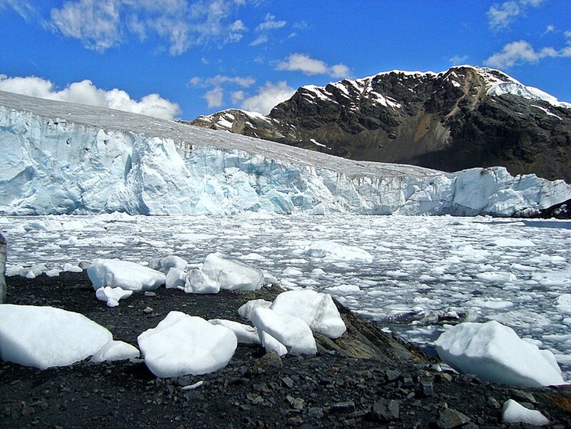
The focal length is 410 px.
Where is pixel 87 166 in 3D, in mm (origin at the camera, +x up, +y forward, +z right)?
(2364, 20047, -9705)

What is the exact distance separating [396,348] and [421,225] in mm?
16210

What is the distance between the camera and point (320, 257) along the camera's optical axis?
8.04 meters

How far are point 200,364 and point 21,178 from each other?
67.8 feet

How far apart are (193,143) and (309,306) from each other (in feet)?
74.5

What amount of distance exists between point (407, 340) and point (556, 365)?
112cm

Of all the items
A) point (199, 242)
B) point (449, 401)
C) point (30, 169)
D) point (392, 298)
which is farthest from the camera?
point (30, 169)

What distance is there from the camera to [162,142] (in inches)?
834

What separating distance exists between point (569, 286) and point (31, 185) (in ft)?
68.9

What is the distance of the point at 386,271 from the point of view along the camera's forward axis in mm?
6621

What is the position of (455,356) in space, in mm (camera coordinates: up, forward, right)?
(-812, 2334, 973)

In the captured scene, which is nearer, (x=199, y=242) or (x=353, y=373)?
(x=353, y=373)

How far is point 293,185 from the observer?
26.0 meters

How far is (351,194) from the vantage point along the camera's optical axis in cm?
2908

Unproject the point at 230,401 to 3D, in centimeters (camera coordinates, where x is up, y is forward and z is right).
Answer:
(-82, 179, -24)

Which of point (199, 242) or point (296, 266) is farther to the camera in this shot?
point (199, 242)

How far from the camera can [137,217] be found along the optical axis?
2009 centimetres

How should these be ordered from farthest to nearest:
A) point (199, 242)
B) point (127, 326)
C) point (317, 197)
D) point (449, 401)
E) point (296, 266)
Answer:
point (317, 197) → point (199, 242) → point (296, 266) → point (127, 326) → point (449, 401)

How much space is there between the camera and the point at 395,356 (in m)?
2.98

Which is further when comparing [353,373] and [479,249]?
[479,249]

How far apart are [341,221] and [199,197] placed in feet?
25.9

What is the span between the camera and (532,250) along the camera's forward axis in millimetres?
9602

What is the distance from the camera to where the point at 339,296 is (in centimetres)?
488
